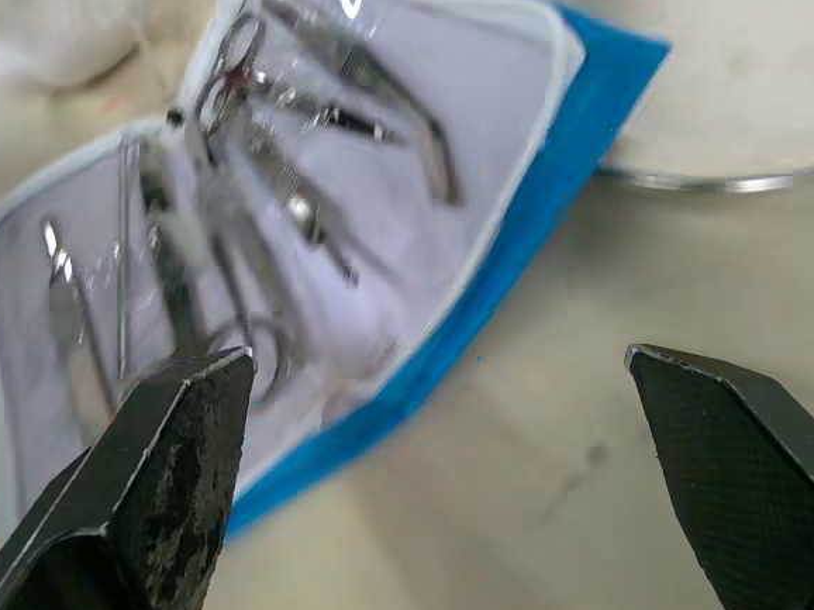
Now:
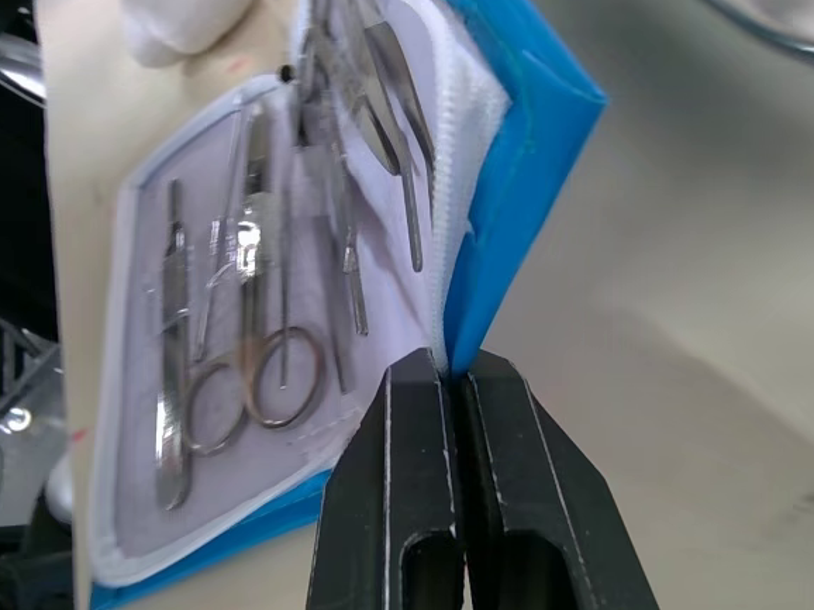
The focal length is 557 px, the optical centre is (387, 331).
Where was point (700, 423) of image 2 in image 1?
[491, 452]
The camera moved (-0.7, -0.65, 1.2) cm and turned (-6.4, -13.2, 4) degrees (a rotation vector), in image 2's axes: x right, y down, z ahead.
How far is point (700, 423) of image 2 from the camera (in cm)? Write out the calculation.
In image 1: (491, 452)
Lens distortion: small
Without the rotation = (491, 452) rotated by (6.4, 13.2, -4) degrees = (636, 382)
Parallax in x = 636 − 700 = -64 px
Pixels from centre = 636 − 387 = 249 px
Depth = (focal length × move right − pixels from centre × move ahead) ÷ parallax = (557 × (-0.7) − 249 × 1.2) ÷ (-64) = (-389.9 − 298.8) ÷ (-64) = -688.7 ÷ (-64) = 10.8 cm
